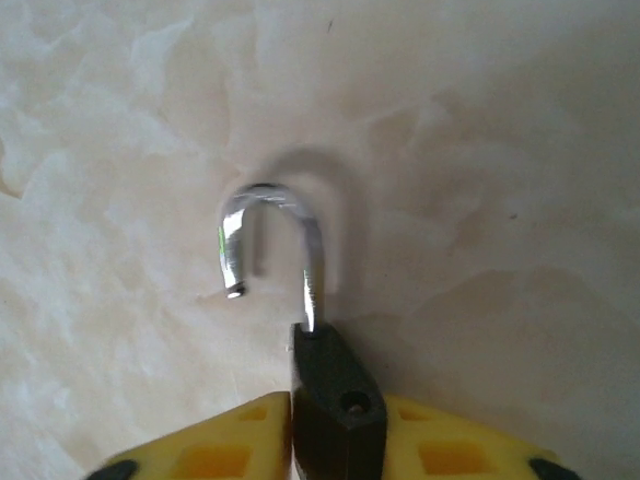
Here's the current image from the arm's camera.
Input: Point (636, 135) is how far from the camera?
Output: Its depth is about 6.3 cm.
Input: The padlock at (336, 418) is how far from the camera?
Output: Its depth is about 7.2 cm.
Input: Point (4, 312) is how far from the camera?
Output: Its depth is about 17.2 cm.
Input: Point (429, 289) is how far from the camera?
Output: Its depth is about 8.4 cm.
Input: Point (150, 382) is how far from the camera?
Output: Its depth is about 13.6 cm.
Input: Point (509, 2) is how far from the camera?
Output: Its depth is about 6.8 cm.
